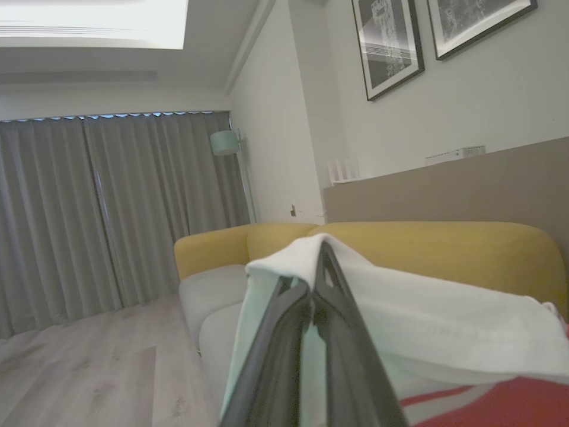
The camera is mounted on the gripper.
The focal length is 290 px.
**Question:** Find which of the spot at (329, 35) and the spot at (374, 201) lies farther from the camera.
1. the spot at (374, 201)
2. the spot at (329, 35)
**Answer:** 2

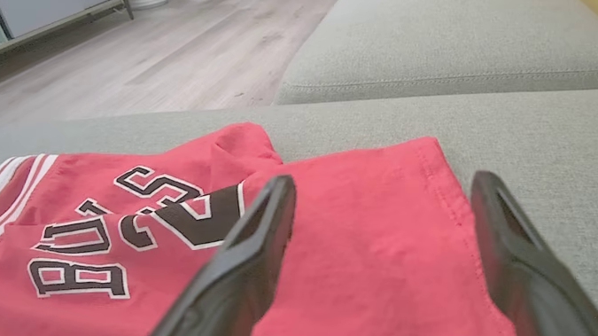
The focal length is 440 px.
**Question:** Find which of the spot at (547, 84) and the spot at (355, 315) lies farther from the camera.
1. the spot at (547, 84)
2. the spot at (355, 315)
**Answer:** 1

